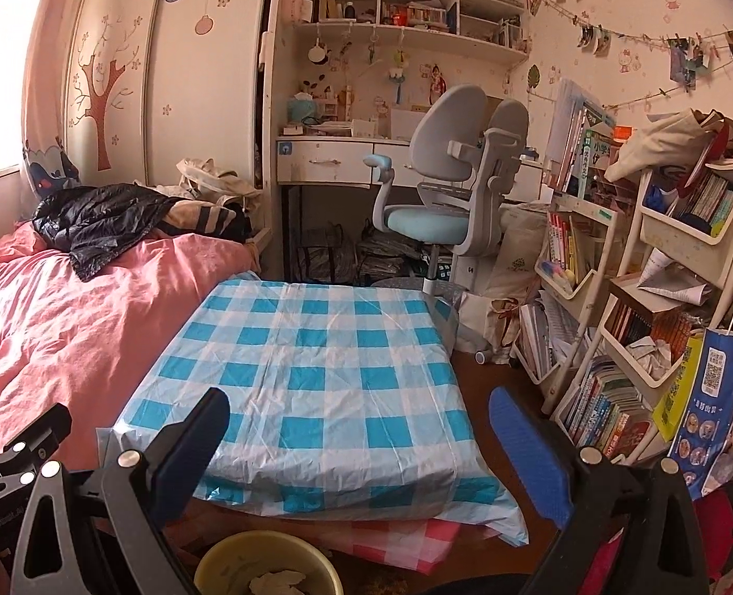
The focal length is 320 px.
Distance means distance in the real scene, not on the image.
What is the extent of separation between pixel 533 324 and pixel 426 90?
1413mm

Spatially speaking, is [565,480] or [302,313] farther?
[302,313]

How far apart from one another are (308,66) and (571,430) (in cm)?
204.7

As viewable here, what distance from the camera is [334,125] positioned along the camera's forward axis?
4.133 feet

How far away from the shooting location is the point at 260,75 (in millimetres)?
1063

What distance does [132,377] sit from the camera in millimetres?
406

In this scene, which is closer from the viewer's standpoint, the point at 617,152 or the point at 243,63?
the point at 617,152

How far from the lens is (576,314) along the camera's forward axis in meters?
0.809

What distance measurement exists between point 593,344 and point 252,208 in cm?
127.7

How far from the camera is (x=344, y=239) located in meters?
1.774

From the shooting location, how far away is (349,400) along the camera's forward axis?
0.435 m

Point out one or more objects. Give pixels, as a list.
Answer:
- blue paper bag (721, 411)

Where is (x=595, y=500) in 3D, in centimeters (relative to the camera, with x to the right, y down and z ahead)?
(5.5, 4.8, 5.1)

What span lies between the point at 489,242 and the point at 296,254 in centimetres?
107.6

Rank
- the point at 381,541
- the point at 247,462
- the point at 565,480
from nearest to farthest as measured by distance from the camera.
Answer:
the point at 565,480, the point at 247,462, the point at 381,541

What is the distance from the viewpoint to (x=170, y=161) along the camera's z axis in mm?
1185

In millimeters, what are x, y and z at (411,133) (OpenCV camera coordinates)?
(250, -901, 1595)

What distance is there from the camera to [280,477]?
317 mm
